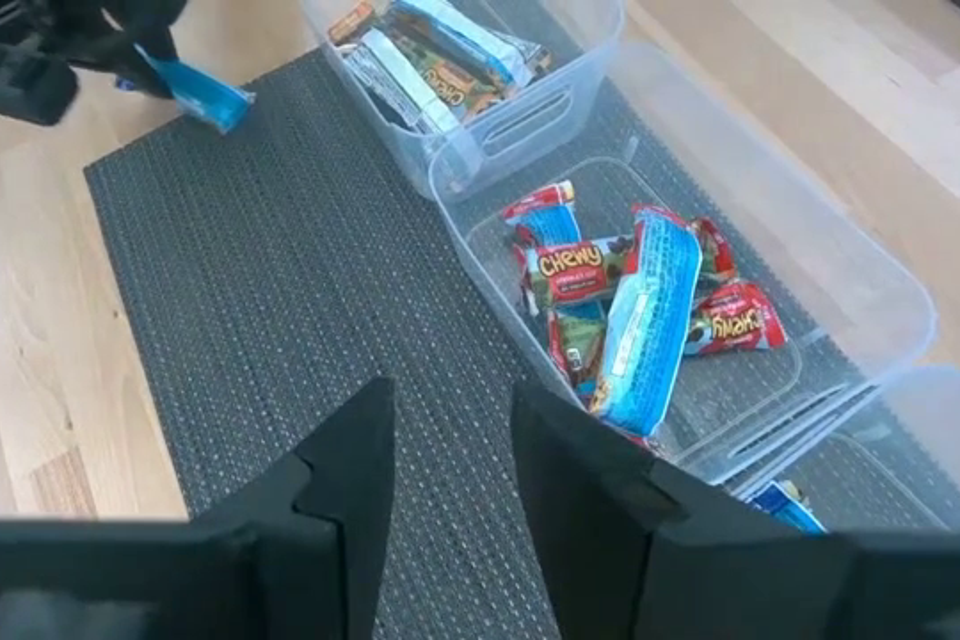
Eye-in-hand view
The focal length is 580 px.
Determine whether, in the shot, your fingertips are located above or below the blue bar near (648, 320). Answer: below
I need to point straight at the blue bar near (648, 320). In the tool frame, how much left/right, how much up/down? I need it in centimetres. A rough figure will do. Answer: 10 centimeters to the right; 3 centimeters down
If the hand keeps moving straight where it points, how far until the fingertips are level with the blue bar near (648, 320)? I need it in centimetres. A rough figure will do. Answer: roughly 14 centimeters
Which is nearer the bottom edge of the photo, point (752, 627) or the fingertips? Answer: point (752, 627)
